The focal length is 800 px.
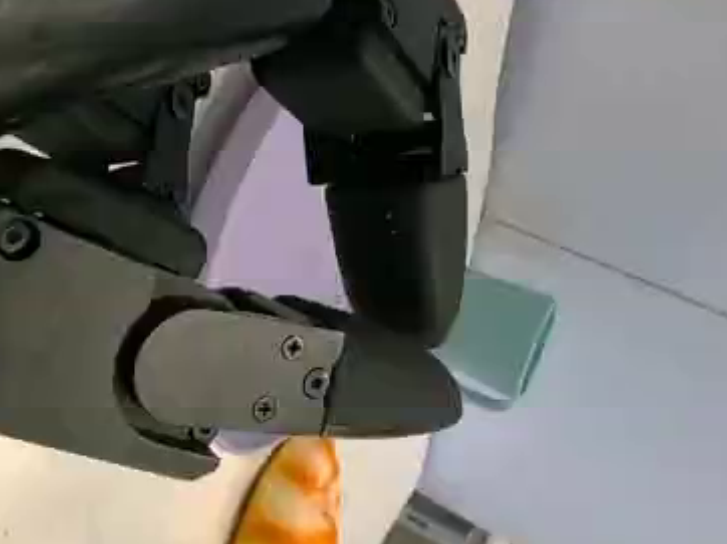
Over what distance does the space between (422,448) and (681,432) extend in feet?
0.858

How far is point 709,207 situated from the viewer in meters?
0.526

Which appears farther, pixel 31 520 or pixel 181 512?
pixel 181 512

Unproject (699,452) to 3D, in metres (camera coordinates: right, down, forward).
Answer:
(0.260, 0.140, 0.625)

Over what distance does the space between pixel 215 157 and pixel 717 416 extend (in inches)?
18.93

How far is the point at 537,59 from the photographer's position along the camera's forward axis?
543 mm

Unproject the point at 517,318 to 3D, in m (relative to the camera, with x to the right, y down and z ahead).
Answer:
(0.098, 0.029, 0.511)

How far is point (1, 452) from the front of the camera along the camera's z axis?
0.249 m

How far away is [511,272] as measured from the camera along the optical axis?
2.123 ft

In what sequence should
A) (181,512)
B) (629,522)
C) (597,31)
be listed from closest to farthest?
(181,512), (597,31), (629,522)

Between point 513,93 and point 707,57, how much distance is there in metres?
0.137

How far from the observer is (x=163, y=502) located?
368mm

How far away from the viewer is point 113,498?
32.7 centimetres

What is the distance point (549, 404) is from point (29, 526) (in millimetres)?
498

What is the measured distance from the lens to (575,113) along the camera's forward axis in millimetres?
546

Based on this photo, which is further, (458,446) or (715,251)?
(458,446)

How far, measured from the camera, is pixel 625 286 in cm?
59.3

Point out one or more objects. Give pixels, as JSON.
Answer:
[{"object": "plate", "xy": [274, 183]}]
